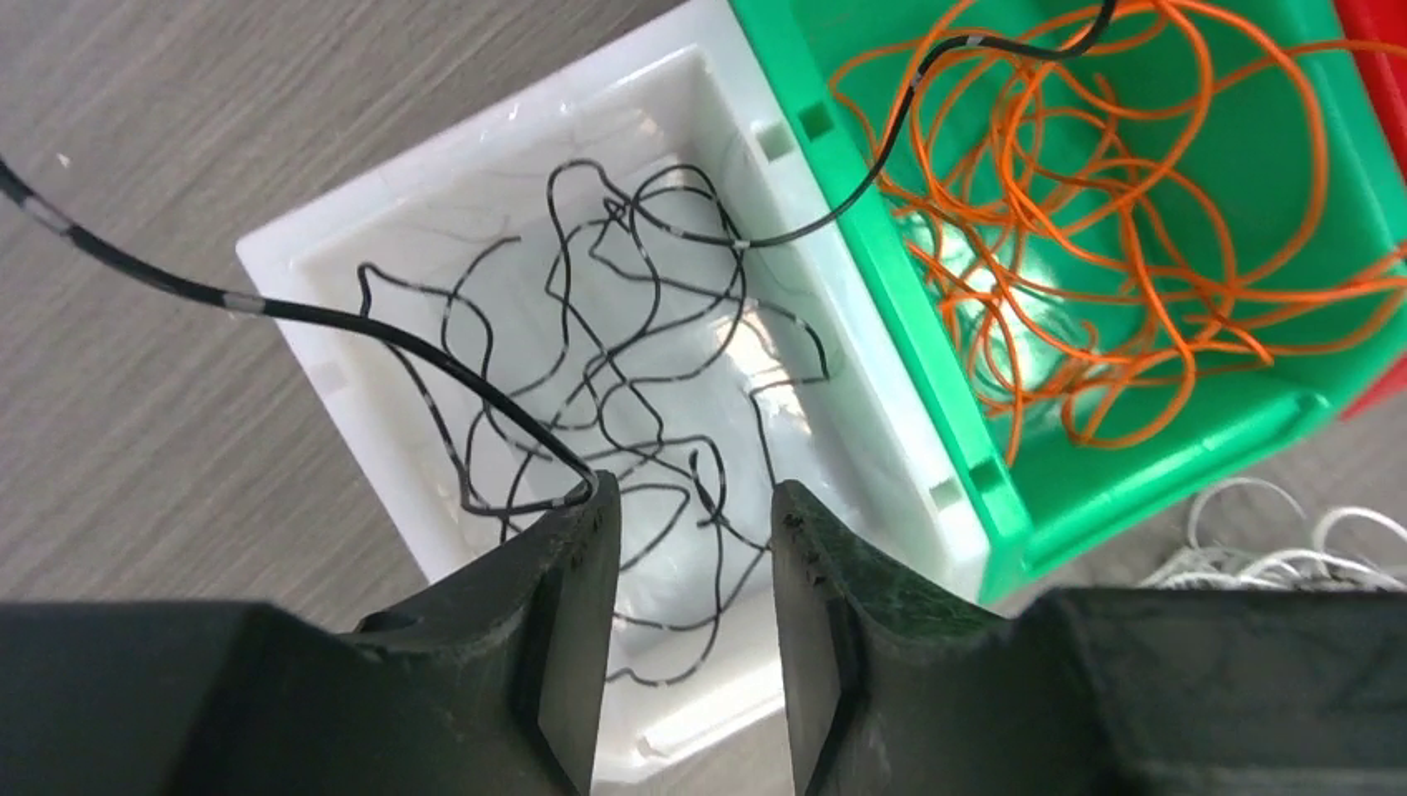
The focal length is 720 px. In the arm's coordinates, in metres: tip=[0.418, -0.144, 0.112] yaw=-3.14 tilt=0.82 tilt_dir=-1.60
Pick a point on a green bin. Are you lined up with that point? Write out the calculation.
Green bin: pixel (1057, 501)
Spot straight below the gripper: (686, 441)
Gap right in the image: about 0.107 m
Gap up in the image: about -0.013 m
Image right, in the arm's axes = (cos(yaw), sin(yaw)) = (cos(-3.14), sin(-3.14)) = (-1.000, -0.002)
Image up, in the arm's axes = (-sin(yaw), cos(yaw)) = (0.002, -1.000)
Move = gap right * image right + gap up * image up = 0.107 * (-1.000, -0.002) + (-0.013) * (0.002, -1.000) = (-0.107, 0.013) m
Goal = tip + move = (0.418, -0.144) + (-0.107, 0.013) = (0.311, -0.131) m
Length of the move = sqrt((-0.107)^2 + 0.013^2) = 0.108 m
Lined up (within 0.02 m)? 0.108 >= 0.02, so no
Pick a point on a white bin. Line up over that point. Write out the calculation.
White bin: pixel (661, 100)
Spot straight below the gripper: (686, 441)
Gap right in the image: about -0.007 m
Gap up in the image: about 0.089 m
Image right, in the arm's axes = (cos(yaw), sin(yaw)) = (cos(-3.14), sin(-3.14)) = (-1.000, -0.002)
Image up, in the arm's axes = (-sin(yaw), cos(yaw)) = (0.002, -1.000)
Move = gap right * image right + gap up * image up = -0.007 * (-1.000, -0.002) + 0.089 * (0.002, -1.000) = (0.007, -0.089) m
Goal = tip + move = (0.418, -0.144) + (0.007, -0.089) = (0.425, -0.233) m
Length of the move = sqrt(0.007^2 + (-0.089)^2) = 0.089 m
Lined up to begin with (within 0.02 m)? 0.089 >= 0.02, so no
